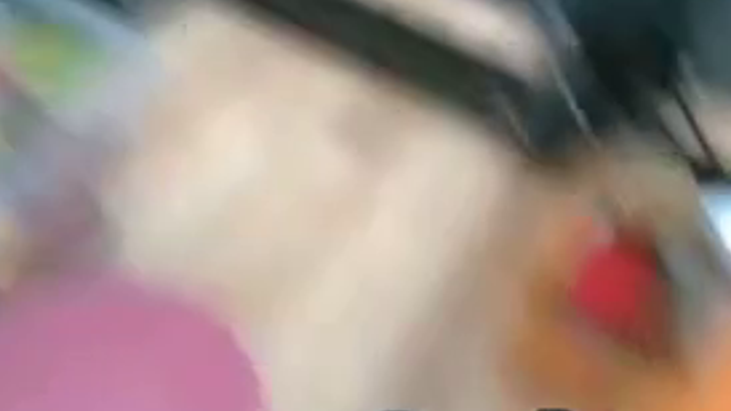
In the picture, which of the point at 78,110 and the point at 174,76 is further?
the point at 174,76

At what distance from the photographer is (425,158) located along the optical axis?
70.6 centimetres

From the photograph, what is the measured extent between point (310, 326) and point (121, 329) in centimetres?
13.5

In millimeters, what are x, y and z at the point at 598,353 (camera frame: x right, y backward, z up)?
(136, -492, -86)

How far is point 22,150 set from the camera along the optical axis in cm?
42.7

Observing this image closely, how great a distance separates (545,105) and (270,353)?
369 mm

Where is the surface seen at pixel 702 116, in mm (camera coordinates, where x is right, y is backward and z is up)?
(328, -837, 86)

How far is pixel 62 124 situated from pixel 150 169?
178mm

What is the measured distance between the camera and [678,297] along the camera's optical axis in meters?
0.525

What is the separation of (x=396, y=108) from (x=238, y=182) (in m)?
0.176

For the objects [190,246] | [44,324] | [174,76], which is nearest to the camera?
[44,324]

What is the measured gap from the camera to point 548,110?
759 millimetres

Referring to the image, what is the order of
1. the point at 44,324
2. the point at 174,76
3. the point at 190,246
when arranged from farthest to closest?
the point at 174,76 > the point at 190,246 > the point at 44,324

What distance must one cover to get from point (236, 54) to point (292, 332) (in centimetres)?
30.7

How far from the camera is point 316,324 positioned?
552 mm

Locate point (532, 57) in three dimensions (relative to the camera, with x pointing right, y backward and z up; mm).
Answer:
(160, -841, 140)

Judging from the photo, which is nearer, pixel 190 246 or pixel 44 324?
pixel 44 324

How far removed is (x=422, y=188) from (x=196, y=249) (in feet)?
0.619

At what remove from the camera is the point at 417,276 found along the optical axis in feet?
1.975

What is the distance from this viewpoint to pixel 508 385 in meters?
0.543

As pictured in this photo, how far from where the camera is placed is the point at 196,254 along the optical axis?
57.6 centimetres

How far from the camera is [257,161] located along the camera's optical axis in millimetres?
661
